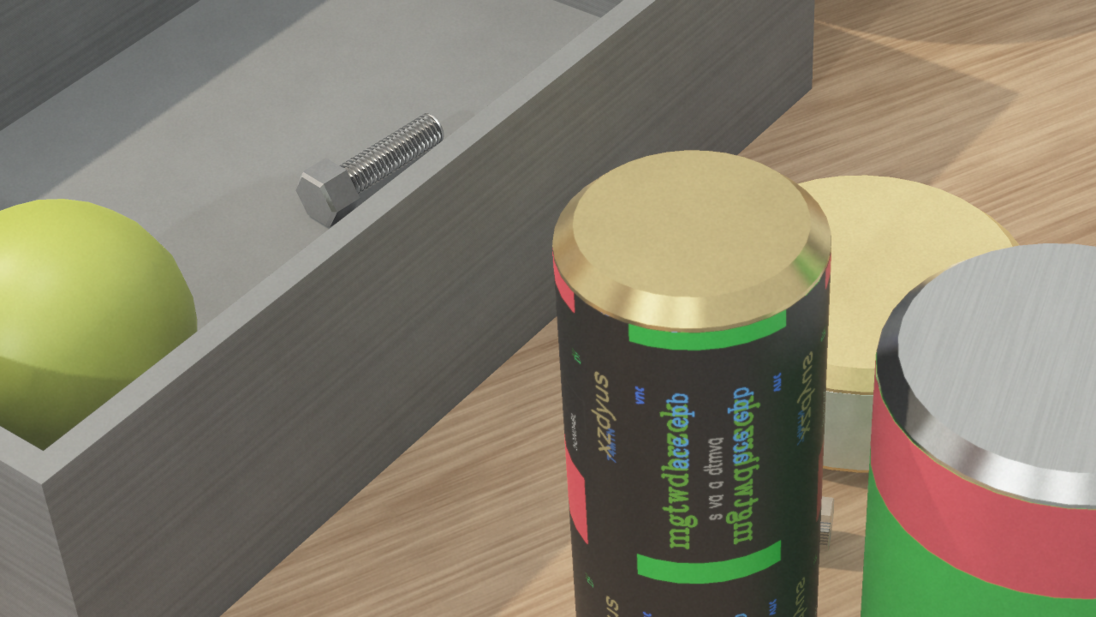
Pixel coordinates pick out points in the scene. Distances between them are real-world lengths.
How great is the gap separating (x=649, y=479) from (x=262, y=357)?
0.116 metres

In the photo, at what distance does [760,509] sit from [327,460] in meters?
0.143

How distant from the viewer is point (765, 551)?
447 mm

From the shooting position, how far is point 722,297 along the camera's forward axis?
0.406m

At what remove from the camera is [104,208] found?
1.812 ft

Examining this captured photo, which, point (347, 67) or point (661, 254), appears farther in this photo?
point (347, 67)

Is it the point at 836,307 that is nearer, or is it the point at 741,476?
the point at 741,476

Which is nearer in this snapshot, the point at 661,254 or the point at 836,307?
the point at 661,254

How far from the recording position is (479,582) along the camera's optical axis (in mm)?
536

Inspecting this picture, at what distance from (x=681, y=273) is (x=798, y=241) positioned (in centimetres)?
2.4

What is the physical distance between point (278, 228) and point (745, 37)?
0.145m

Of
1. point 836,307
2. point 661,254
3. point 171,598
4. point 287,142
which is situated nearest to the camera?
point 661,254

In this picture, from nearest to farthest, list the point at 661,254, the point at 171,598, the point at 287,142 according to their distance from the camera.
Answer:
the point at 661,254
the point at 171,598
the point at 287,142

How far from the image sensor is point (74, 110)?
69.2 centimetres

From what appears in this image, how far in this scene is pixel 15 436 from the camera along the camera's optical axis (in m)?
0.474

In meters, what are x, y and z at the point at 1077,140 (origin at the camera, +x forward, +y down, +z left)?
(0.659, -0.049, -0.156)

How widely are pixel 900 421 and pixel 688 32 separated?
0.218 metres

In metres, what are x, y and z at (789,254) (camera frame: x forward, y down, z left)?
(0.413, -0.010, -0.045)

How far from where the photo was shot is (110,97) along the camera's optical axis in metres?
0.697

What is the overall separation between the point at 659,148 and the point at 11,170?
0.198 meters

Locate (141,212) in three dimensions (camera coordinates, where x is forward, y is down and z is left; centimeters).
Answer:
(65.1, -2.8, 11.8)

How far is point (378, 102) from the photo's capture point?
0.687m

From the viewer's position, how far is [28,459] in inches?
18.42
